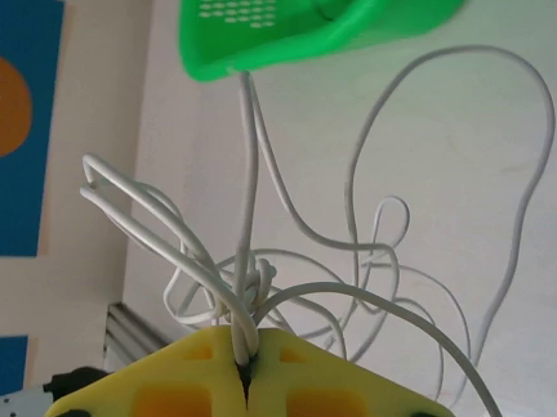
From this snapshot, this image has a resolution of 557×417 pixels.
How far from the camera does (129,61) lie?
83.4 cm

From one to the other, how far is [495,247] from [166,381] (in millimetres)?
254

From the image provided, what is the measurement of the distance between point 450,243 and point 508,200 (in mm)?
45

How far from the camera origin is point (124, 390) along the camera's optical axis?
0.229ft

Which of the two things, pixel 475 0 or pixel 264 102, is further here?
pixel 264 102

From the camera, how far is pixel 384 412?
6.7cm

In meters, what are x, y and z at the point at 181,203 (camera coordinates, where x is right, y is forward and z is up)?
(-0.125, 0.641, 0.006)

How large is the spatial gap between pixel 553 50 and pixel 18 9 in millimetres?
747

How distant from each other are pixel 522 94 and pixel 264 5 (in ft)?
0.85

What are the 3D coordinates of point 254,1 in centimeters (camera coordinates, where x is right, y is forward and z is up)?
(-2.2, 44.9, 18.9)

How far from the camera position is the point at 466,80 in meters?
0.31

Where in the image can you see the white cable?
(248, 295)

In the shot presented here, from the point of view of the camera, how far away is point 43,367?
802 mm

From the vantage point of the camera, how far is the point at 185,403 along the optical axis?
2.91 inches

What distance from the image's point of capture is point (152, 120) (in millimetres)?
752

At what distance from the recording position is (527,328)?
10.72 inches

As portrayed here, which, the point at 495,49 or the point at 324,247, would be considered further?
the point at 324,247

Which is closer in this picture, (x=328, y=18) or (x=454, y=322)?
(x=454, y=322)
